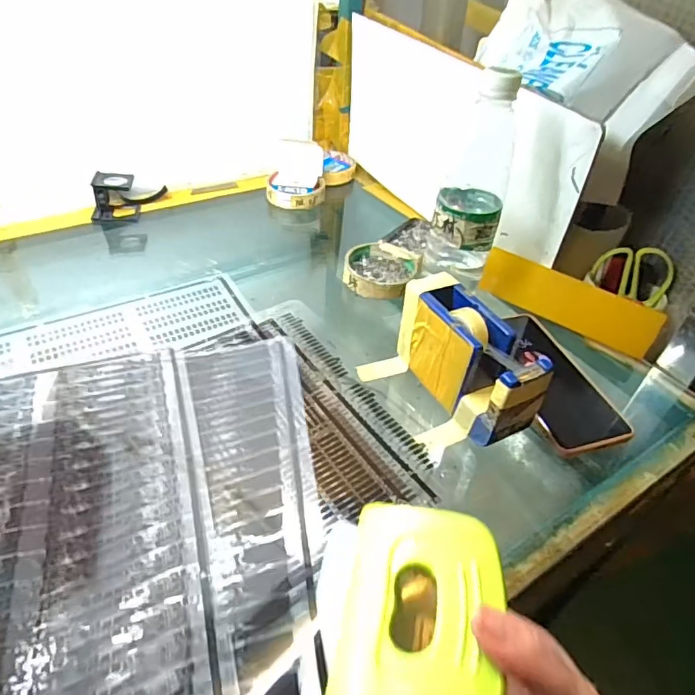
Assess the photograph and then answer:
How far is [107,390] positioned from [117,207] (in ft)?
1.150

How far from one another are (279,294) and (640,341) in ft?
1.859

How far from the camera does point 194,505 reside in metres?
0.330

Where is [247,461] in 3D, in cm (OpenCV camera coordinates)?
(-7.1, 8.1, 35.5)

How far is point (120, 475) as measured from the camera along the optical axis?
0.359 metres

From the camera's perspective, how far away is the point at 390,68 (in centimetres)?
69.4

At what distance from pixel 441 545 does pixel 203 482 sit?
0.583ft

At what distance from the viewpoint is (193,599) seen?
27.5 centimetres

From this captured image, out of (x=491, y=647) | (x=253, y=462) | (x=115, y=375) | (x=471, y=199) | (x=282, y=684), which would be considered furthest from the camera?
(x=471, y=199)

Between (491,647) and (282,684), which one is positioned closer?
(491,647)

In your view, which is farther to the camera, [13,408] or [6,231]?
[6,231]

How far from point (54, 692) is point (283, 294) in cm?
69.0

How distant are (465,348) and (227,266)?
0.574 m

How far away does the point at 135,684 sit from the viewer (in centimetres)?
24.6

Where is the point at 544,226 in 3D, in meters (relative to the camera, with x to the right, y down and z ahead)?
(0.210, -0.129, 0.531)

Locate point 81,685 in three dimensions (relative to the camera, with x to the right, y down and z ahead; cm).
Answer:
(-13.5, 17.2, 25.3)

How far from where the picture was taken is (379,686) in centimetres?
20.5

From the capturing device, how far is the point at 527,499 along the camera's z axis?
57.5 centimetres

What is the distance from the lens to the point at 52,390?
42.1 centimetres

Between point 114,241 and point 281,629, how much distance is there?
1.910 ft

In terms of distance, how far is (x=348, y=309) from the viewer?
95.4 centimetres

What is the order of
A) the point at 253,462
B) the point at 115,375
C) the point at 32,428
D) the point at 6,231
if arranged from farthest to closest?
the point at 6,231, the point at 115,375, the point at 32,428, the point at 253,462
